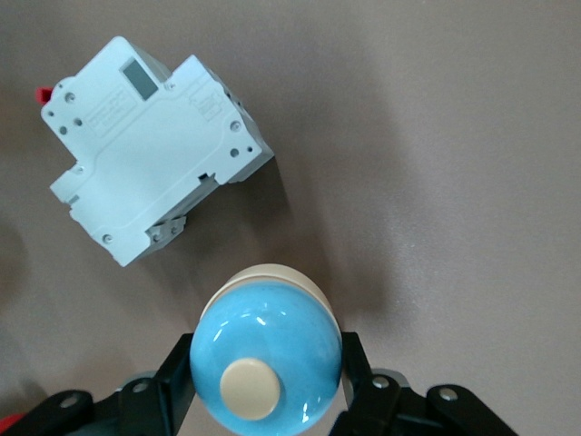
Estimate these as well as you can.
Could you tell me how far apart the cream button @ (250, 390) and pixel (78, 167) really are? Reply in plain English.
The Euclidean distance from the cream button @ (250, 390) to pixel (78, 167) measures 10.4 centimetres.

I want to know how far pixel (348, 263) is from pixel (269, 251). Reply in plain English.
Taking depth into account, pixel (348, 263) and pixel (269, 251) are 3.8 centimetres apart.

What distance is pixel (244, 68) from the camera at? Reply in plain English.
Measured from the camera, pixel (244, 68) is 15.7 centimetres away.

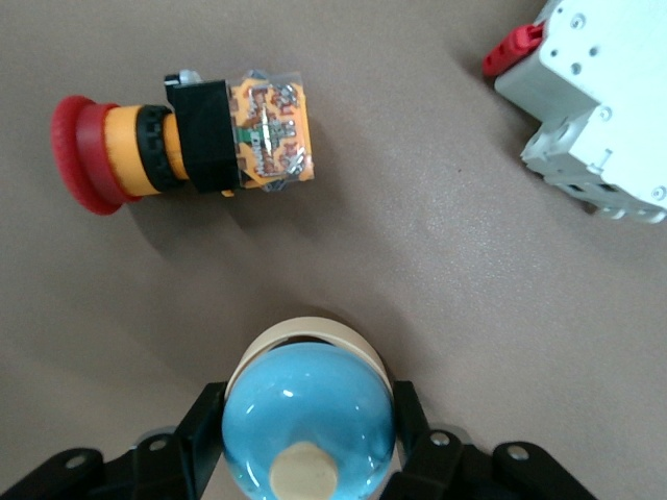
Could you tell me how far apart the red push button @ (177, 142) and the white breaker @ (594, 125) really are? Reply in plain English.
The Euclidean distance from the red push button @ (177, 142) to the white breaker @ (594, 125) measures 12.4 centimetres.

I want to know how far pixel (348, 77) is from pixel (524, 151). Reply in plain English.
Taking depth into account, pixel (348, 77) and pixel (524, 151) are 6.9 centimetres apart.

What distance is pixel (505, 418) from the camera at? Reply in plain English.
Measured from the camera, pixel (505, 418) is 16.6 centimetres away.

